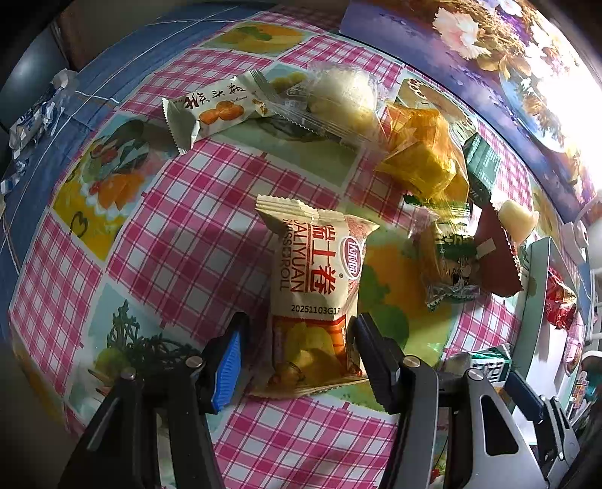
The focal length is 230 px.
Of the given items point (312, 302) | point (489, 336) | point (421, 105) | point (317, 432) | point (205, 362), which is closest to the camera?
point (205, 362)

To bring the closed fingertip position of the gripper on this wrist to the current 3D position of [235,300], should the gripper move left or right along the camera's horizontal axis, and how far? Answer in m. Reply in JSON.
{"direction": "left", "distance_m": 0.037}

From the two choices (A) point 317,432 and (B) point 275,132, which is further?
(B) point 275,132

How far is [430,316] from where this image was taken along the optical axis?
0.140 meters

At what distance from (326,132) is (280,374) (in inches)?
5.88

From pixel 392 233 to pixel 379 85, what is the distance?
0.126 m

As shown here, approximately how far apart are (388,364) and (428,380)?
0.017 meters

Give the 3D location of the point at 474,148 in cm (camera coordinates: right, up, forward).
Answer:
(16.5, 10.3, 15.3)

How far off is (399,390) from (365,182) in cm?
13.5

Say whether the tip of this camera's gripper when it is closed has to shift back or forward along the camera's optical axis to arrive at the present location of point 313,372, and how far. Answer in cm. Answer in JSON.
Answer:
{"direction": "back", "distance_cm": 3.6}

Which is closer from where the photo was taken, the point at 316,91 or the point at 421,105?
the point at 316,91

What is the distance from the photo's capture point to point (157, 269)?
0.125 m

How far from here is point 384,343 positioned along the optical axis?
86 millimetres

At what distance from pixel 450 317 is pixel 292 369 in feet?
0.411

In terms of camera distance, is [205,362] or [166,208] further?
[166,208]

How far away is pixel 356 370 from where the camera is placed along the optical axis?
0.327ft

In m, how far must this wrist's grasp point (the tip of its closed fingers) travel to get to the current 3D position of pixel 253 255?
0.046

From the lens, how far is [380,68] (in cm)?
19.6

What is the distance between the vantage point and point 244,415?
0.372 feet

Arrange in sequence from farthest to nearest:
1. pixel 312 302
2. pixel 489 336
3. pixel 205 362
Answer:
pixel 489 336 → pixel 312 302 → pixel 205 362

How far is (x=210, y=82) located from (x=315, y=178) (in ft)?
0.490

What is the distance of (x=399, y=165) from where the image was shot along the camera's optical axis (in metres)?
0.114

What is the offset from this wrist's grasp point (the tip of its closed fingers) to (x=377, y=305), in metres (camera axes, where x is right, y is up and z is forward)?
(0.049, 0.005, 0.007)

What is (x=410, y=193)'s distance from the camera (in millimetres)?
142

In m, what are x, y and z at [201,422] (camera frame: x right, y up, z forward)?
(-0.027, -0.045, 0.047)

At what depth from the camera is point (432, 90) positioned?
20.2 centimetres

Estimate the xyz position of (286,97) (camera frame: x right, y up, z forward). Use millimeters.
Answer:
(-9, 113, 134)
